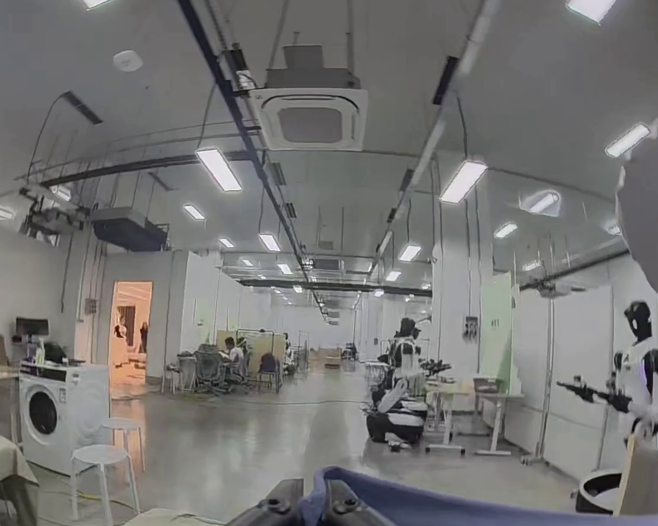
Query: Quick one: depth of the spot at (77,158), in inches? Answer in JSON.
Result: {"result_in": 250.8}
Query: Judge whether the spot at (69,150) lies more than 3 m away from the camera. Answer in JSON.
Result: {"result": true}
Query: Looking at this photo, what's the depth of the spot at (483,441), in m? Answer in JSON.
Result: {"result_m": 3.755}
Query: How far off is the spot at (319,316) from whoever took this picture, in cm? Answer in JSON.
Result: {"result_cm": 856.0}
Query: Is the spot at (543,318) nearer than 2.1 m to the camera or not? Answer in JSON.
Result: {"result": false}
